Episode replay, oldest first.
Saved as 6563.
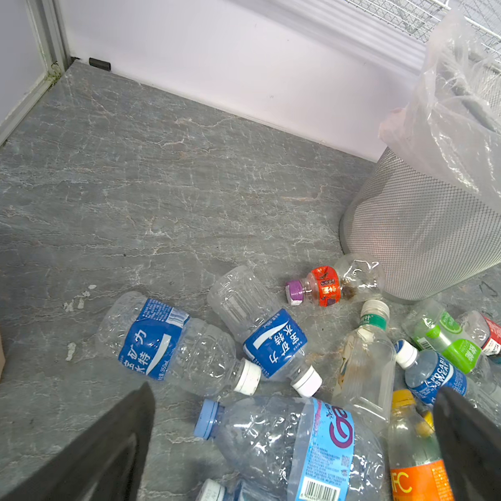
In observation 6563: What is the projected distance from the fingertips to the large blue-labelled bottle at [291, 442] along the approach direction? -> about 4.3 inches
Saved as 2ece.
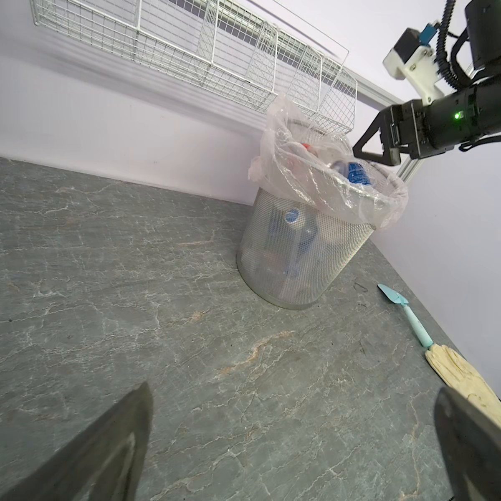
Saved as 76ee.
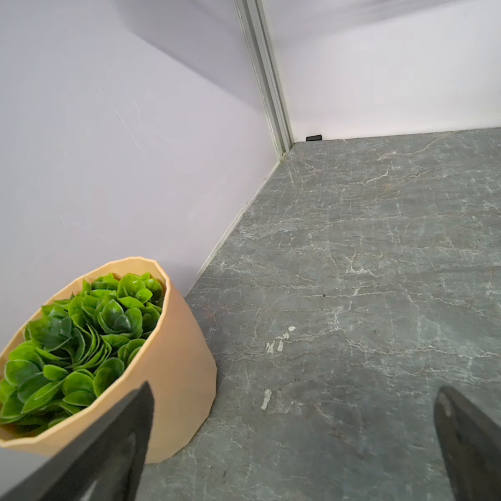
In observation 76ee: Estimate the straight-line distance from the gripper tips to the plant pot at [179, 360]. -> about 5.7 inches
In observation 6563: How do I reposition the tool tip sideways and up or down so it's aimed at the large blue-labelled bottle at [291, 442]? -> right by 0.3 inches, down by 8.1 inches
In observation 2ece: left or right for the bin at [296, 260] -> right
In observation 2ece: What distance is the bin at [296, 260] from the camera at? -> about 20.0 inches
